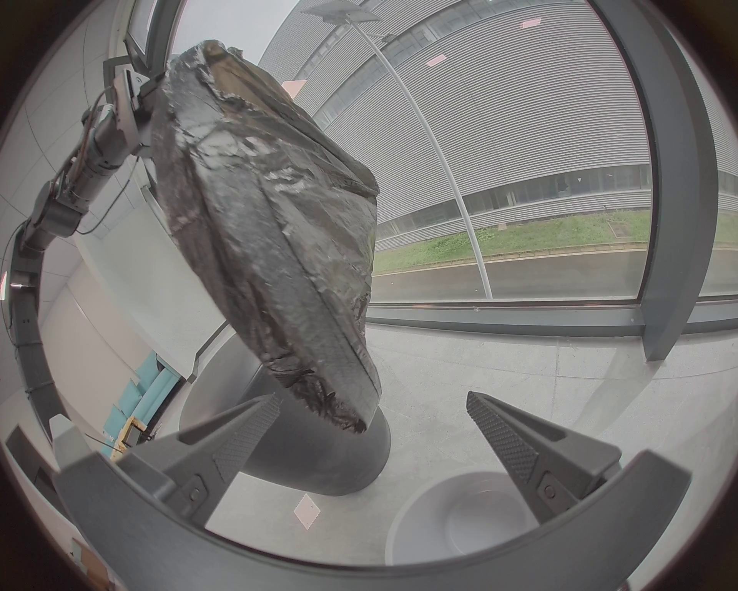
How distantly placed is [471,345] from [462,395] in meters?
0.171

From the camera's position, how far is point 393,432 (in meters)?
0.512

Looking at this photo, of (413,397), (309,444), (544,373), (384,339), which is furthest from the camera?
(384,339)

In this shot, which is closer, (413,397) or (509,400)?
(509,400)

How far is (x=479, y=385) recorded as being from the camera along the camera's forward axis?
481 millimetres

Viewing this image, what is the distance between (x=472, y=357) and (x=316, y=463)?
506 millimetres

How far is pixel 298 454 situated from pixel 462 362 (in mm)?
508

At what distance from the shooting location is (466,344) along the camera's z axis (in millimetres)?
604

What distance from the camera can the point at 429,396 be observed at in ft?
1.791

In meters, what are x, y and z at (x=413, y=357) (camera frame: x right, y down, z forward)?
(0.159, 0.221, 0.688)

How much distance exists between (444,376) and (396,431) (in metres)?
0.221

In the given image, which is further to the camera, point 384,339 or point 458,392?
point 384,339

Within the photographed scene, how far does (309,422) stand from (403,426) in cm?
34.5

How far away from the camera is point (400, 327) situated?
2.785 feet

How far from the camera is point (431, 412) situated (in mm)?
503

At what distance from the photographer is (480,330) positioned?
59.9 centimetres

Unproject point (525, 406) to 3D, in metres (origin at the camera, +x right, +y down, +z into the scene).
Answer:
(0.379, 0.267, 0.366)

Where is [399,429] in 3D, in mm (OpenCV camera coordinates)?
(88, 389, 514)

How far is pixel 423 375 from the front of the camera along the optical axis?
610mm

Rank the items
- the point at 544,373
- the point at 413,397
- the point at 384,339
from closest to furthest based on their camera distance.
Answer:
the point at 544,373, the point at 413,397, the point at 384,339

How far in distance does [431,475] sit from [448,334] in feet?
1.473

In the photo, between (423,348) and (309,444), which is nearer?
(309,444)

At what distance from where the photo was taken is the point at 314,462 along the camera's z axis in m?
0.287
